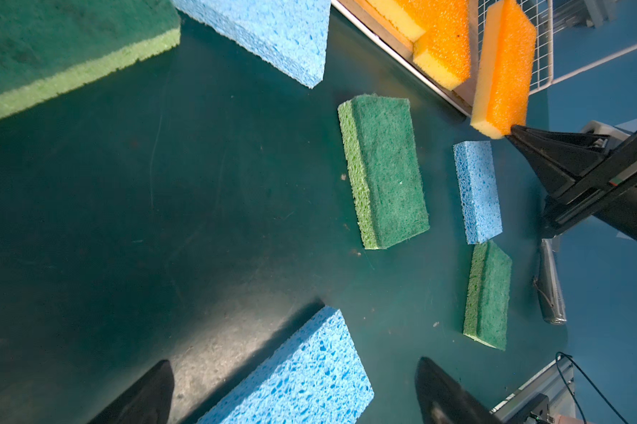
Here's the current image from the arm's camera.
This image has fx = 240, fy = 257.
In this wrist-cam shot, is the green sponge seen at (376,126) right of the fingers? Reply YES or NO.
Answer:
YES.
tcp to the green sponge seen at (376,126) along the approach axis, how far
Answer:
14.1 centimeters.
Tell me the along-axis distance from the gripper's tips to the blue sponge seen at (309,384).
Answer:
3.2 centimeters.
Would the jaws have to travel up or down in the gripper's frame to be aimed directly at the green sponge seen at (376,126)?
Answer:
Up.
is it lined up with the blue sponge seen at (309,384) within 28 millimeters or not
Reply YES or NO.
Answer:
NO.
